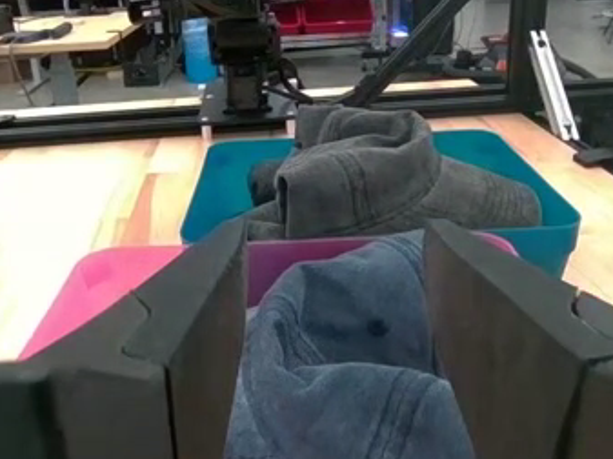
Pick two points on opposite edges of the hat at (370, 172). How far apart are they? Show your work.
Physical span ≈ 19.8 cm
Edge pixels: (253, 172), (490, 172)
Apparent span = 490 - 253 = 237 px
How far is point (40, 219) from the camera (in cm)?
56.8
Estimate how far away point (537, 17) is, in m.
0.769
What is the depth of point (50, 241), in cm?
52.3
